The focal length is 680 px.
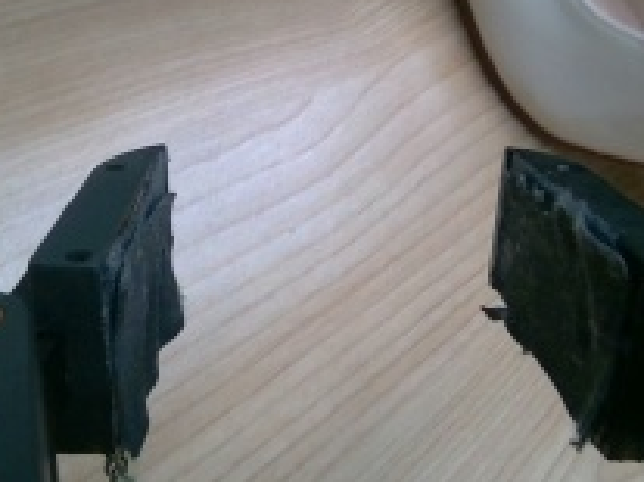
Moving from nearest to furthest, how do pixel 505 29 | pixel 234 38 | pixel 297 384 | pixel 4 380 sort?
pixel 4 380 → pixel 297 384 → pixel 234 38 → pixel 505 29

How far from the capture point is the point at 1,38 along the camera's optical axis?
15.7cm

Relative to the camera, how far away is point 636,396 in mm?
80

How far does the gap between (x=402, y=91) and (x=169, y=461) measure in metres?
0.126

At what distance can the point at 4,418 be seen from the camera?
5.6 cm

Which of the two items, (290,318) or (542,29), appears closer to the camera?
(290,318)

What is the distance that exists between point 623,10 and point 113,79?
19.2 centimetres

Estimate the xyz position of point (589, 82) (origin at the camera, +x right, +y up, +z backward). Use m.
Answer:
(0.078, 0.047, -0.202)

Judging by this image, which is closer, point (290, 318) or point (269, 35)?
point (290, 318)

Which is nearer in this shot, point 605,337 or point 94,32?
point 605,337

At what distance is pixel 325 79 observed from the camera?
196 millimetres

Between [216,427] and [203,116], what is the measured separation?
7.8cm

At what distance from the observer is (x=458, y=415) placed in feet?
0.587

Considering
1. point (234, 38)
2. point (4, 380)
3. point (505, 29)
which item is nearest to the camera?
point (4, 380)

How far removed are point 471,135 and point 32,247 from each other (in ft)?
0.443

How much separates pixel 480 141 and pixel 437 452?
0.314 ft

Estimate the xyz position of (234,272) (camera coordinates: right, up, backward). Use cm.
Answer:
(-2.2, -0.7, -16.4)

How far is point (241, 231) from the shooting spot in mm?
168

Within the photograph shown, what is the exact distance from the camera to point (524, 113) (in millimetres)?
228

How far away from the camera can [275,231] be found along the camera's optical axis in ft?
0.567

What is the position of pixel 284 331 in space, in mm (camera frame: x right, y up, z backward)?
(-9, -22, -165)

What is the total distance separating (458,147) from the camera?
0.689 ft

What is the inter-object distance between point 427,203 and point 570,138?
0.185 feet
